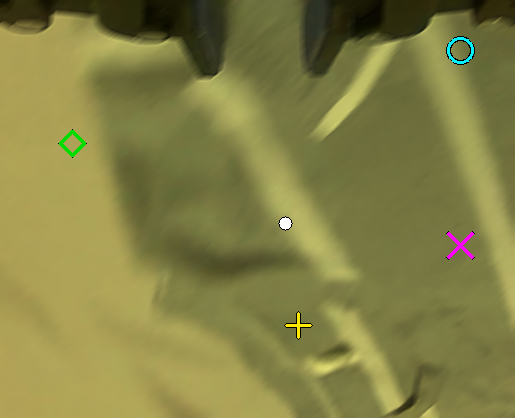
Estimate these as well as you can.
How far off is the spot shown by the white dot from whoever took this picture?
It's roughly 189 mm from the lens.
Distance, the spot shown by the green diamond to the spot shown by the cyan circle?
Roughly 126 mm in a straight line.
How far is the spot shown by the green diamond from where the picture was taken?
It's roughly 163 mm from the lens.
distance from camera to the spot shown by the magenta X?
The spot shown by the magenta X sits about 204 mm away.
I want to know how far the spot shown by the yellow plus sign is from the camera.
Roughly 218 mm.
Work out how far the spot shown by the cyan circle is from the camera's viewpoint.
The depth is 162 mm.
